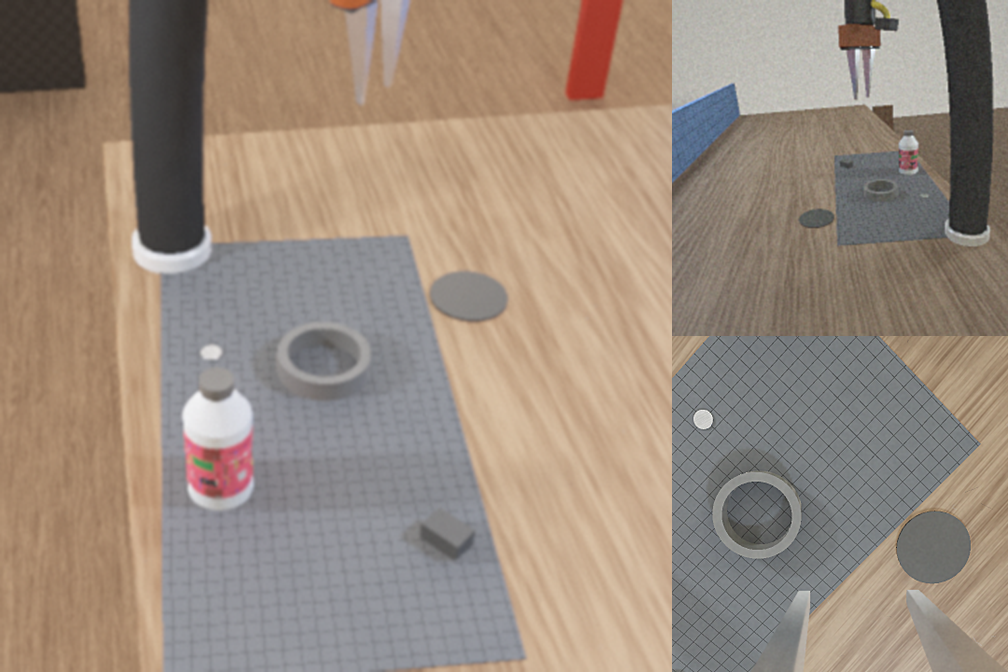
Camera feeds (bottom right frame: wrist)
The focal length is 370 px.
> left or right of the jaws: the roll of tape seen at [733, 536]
Left for the roll of tape seen at [733, 536].
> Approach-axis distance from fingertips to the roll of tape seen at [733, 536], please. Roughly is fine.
26 cm forward.
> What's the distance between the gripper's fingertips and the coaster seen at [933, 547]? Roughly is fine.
Something like 31 cm.
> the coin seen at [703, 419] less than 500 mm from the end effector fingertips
yes
